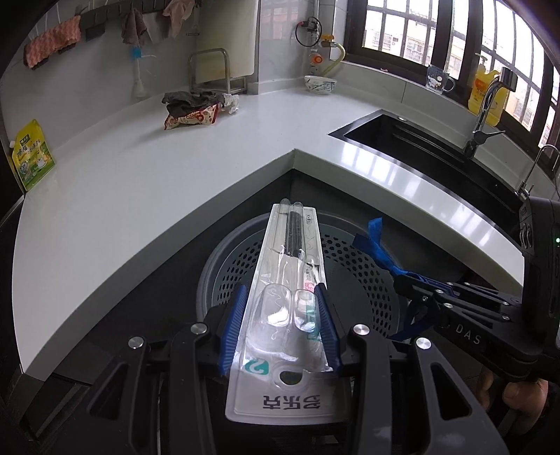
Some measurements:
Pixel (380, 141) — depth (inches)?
~24.3 inches
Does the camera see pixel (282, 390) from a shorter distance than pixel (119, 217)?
yes
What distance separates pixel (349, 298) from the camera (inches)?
~14.8 inches
